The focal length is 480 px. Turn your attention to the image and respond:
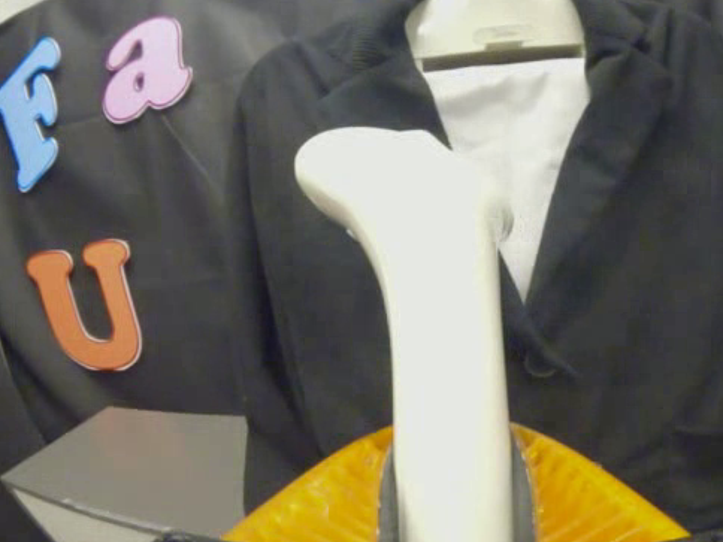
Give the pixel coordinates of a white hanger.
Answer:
(493, 14)

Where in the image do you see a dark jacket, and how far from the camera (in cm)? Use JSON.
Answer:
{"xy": [658, 260], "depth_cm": 25.8}

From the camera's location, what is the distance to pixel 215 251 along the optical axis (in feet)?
2.54

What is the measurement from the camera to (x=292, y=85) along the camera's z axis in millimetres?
318

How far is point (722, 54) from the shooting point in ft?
0.78

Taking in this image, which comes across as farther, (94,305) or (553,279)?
(94,305)

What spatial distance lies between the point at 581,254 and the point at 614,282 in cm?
3.0

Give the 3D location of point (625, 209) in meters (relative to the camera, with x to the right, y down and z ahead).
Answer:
(0.160, -0.042, 0.261)

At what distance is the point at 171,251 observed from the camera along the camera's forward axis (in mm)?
783

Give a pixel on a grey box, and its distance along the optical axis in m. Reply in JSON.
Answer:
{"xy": [135, 469], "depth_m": 0.499}

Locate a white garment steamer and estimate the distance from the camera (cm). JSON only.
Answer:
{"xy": [436, 350], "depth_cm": 12.0}

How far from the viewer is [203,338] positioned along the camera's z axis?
0.80m

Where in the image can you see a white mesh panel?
(523, 141)

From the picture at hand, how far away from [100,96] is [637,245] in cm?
91.1

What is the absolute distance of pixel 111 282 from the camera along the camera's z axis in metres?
0.81

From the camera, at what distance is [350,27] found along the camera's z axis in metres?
0.31

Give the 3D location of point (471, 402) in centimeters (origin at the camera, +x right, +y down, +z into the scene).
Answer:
(2.6, 3.8, 11.3)

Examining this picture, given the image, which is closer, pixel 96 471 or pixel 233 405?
pixel 96 471

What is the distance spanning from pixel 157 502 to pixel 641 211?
549 millimetres

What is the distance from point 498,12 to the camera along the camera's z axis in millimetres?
291

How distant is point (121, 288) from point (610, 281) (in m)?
0.81
